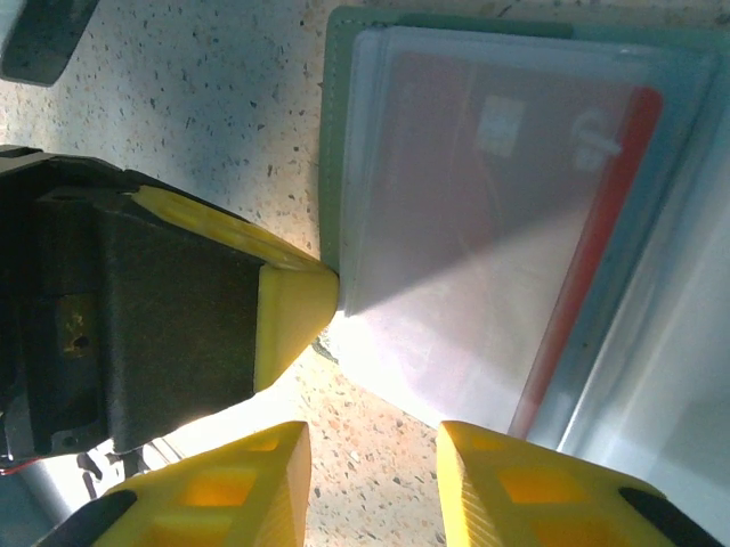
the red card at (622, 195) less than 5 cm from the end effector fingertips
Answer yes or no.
no

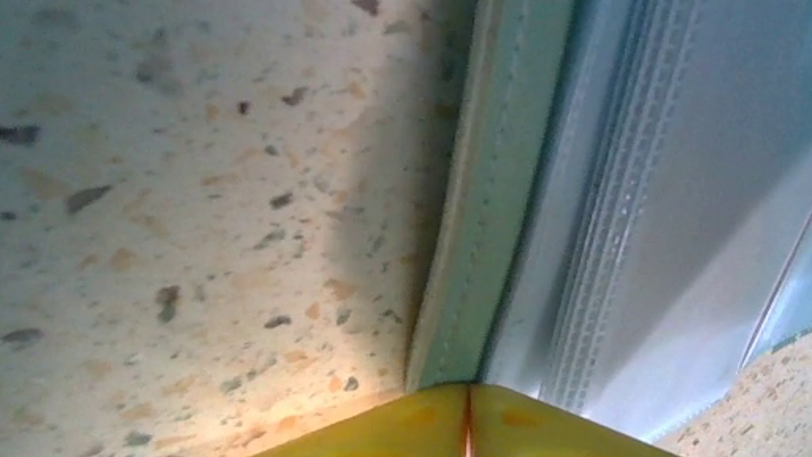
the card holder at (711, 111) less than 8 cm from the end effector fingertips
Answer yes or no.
yes

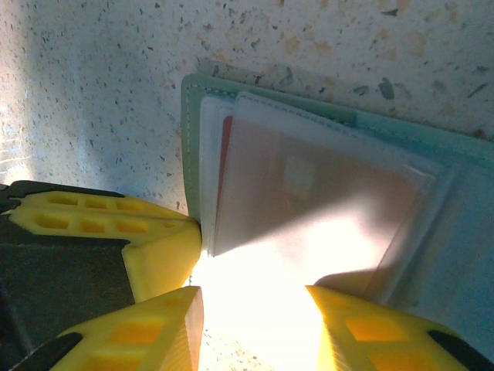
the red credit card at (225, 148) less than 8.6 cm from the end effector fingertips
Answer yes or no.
yes

